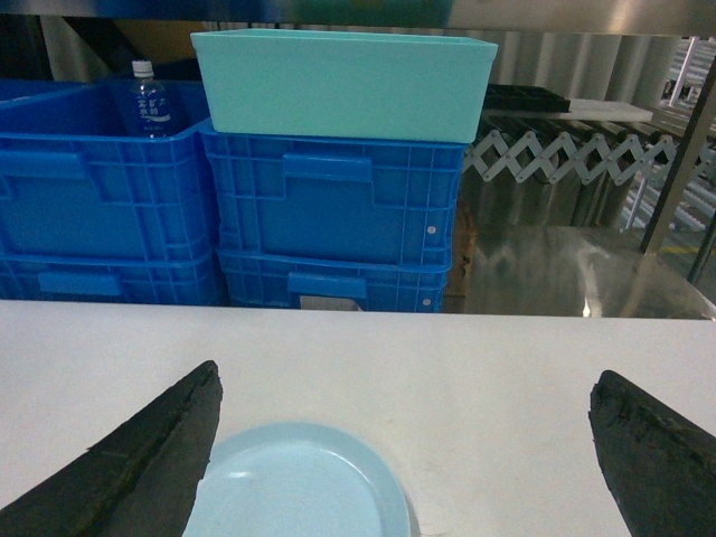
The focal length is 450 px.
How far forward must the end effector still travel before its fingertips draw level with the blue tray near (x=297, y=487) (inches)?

5.8 in

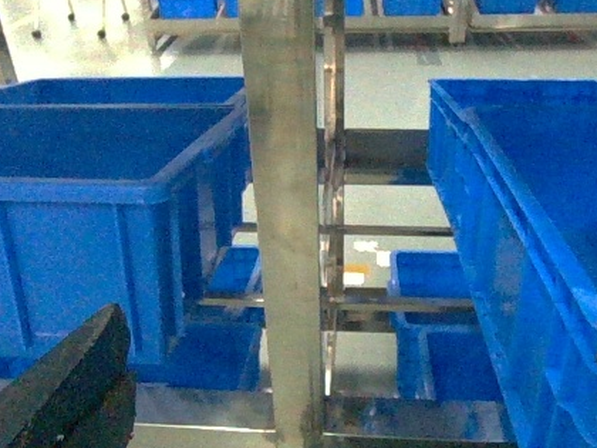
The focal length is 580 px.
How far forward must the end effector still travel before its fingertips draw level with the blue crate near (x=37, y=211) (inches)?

12.2 in

